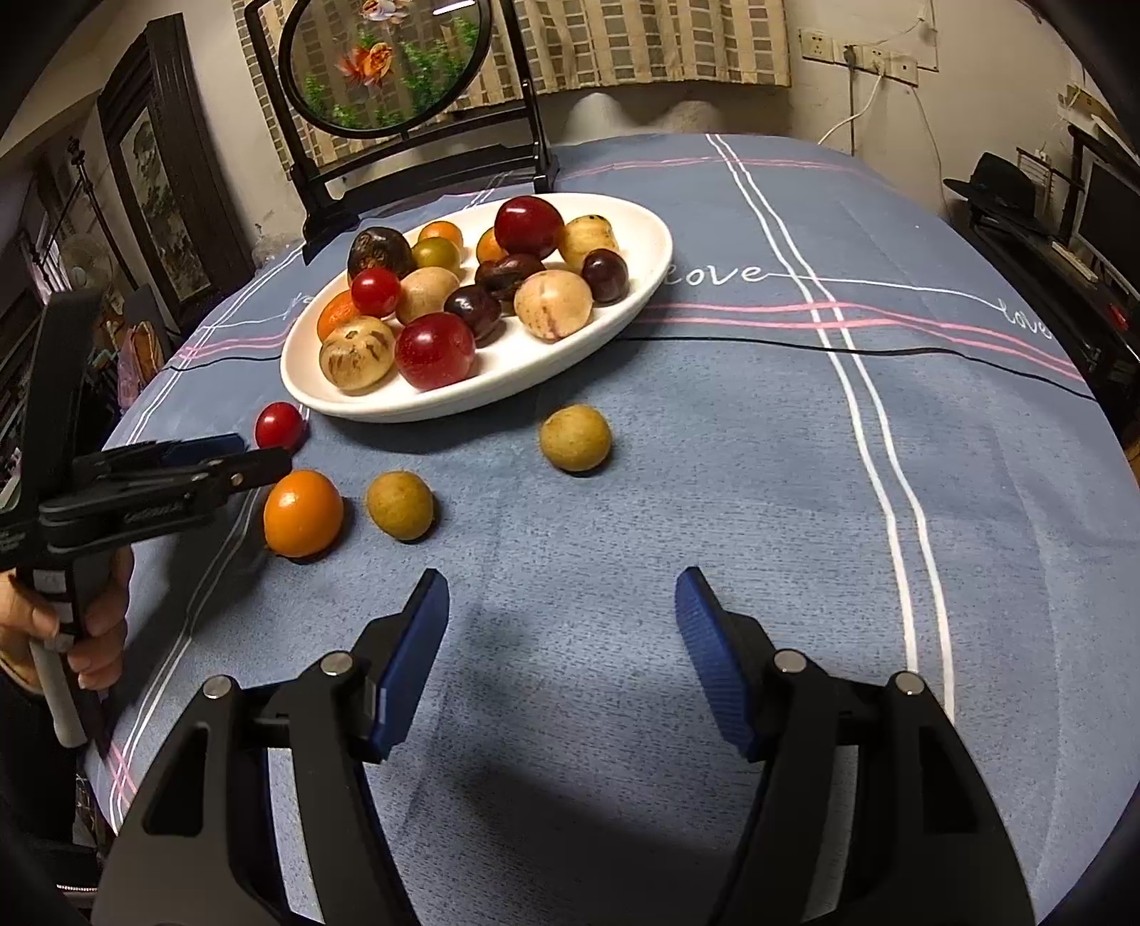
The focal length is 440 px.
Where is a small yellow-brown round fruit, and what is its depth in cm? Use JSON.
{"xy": [576, 439], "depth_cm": 15.8}
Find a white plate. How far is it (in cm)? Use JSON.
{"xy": [536, 358], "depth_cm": 16.6}
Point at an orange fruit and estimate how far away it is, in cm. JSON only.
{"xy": [303, 516], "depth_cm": 15.0}
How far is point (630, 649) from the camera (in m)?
0.123
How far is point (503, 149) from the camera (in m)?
0.440
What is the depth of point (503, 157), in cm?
44.5
